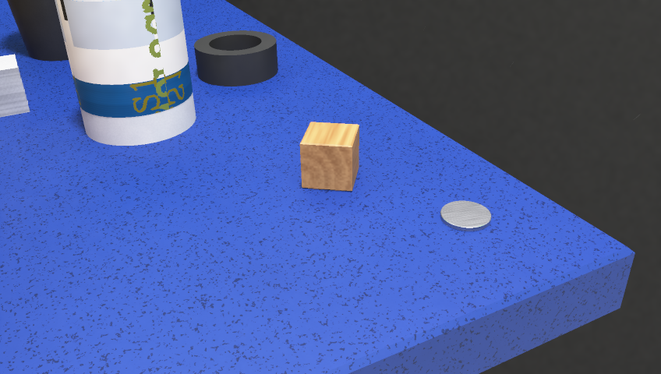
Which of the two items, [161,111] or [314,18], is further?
[314,18]

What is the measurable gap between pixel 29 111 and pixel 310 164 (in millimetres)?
181

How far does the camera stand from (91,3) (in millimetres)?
275

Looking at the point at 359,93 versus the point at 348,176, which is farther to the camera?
the point at 359,93

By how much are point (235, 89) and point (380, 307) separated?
207mm

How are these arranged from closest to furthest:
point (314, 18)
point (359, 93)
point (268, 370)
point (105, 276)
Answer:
point (268, 370)
point (105, 276)
point (359, 93)
point (314, 18)

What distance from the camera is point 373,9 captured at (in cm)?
92.4

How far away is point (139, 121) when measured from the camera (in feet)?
0.998

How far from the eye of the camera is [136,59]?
290 mm

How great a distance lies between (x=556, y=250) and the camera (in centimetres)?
22.9

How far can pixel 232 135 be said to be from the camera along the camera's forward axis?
0.317m

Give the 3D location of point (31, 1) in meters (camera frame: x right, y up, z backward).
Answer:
(-0.188, 0.117, -0.399)

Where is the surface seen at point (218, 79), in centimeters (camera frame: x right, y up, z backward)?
(-6.6, 6.4, -37.5)

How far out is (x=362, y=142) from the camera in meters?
0.308

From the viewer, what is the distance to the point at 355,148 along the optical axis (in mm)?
266

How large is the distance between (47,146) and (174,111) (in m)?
0.064

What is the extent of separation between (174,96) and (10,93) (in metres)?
0.100
